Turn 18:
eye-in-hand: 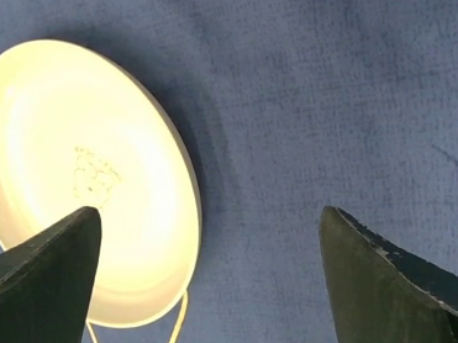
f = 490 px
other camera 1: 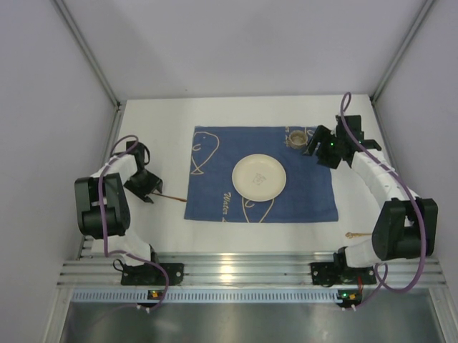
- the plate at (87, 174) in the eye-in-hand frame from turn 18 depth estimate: 0.335 metres
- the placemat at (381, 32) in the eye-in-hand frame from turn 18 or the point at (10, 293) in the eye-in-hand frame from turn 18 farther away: the placemat at (381, 32) in the eye-in-hand frame from turn 18
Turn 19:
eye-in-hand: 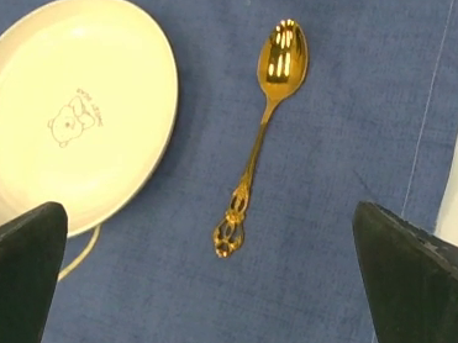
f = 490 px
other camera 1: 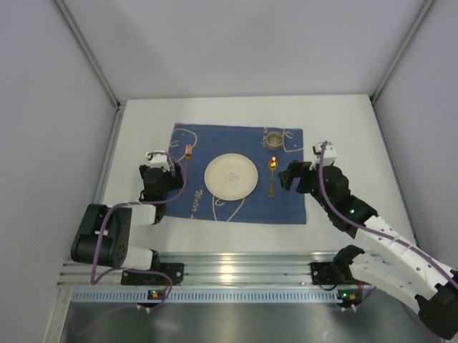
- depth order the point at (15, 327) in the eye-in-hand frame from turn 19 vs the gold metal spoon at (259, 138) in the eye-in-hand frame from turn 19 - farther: the gold metal spoon at (259, 138) in the eye-in-hand frame from turn 19
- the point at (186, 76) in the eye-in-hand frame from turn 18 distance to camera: 0.273 metres
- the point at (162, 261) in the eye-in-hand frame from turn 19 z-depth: 0.330 metres
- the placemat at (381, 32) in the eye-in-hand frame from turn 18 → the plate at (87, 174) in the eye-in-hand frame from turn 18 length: 0.215 metres
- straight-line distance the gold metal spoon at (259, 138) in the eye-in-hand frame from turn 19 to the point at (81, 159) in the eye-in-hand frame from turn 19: 0.140 metres
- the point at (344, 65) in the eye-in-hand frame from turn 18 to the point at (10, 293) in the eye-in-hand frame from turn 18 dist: 0.187 metres
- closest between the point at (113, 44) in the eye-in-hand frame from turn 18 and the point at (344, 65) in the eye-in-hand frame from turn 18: the point at (344, 65) in the eye-in-hand frame from turn 18
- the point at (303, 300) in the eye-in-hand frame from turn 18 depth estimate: 0.289 metres
